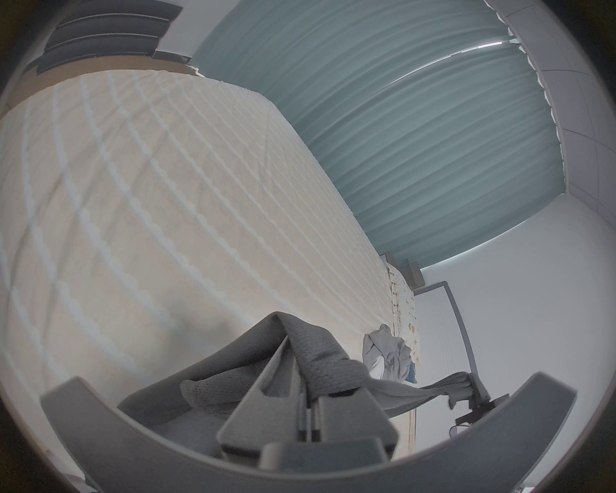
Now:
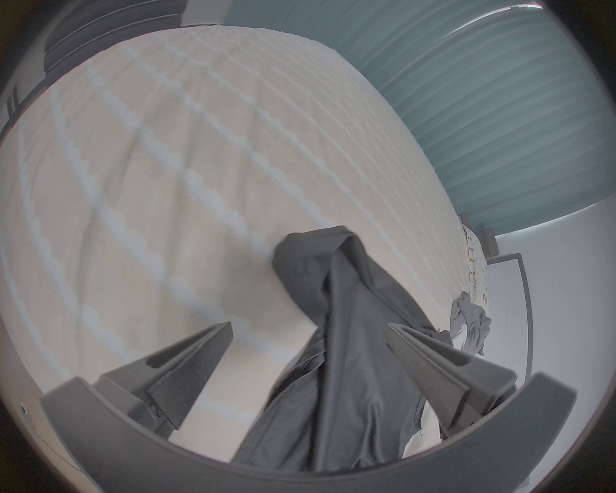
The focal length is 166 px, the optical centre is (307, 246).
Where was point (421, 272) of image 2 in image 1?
[307, 309]
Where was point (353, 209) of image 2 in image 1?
[216, 248]
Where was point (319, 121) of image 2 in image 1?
[207, 170]
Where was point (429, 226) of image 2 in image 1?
[329, 265]
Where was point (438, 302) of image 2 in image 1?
[338, 337]
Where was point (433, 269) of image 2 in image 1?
[330, 305]
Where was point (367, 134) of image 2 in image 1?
[264, 182]
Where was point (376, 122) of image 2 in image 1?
[284, 170]
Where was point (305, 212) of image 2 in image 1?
[161, 248]
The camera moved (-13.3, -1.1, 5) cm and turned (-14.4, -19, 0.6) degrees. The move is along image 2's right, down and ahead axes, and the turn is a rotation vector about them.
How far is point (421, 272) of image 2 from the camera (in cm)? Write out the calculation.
Same point in image 1: (307, 309)
Lens distortion: too large to triangulate
Depth ≈ 33.7 cm
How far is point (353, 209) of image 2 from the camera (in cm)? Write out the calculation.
Same point in image 1: (216, 248)
Lens distortion: too large to triangulate
Depth ≈ 24.3 cm
